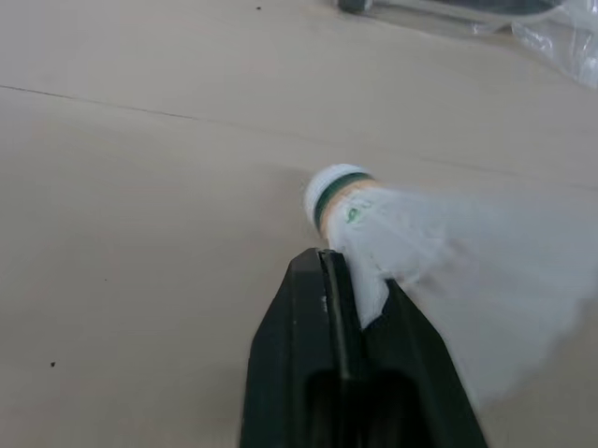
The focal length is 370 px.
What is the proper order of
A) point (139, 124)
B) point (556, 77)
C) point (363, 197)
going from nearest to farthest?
1. point (363, 197)
2. point (139, 124)
3. point (556, 77)

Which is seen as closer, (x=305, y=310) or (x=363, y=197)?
(x=305, y=310)

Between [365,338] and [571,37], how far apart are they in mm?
271

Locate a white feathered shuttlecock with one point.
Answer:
(374, 229)

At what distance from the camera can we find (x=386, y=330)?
61 mm

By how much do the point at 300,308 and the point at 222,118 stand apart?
0.11m

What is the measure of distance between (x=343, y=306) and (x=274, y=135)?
10.1 centimetres

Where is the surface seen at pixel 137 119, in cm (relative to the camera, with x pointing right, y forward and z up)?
(-6.6, 15.0, 4.3)

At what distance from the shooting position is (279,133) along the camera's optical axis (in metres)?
0.15

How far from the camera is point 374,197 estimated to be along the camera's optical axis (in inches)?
4.02

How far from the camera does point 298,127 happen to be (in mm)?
154

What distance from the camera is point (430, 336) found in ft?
0.20

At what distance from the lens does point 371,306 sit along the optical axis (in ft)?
0.21

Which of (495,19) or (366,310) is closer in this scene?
(366,310)

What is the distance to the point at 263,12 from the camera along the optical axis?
0.745 feet

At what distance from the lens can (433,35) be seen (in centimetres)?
22.6

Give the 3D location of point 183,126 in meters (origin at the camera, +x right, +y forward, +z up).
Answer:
(-0.047, 0.149, 0.040)

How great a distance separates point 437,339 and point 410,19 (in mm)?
237
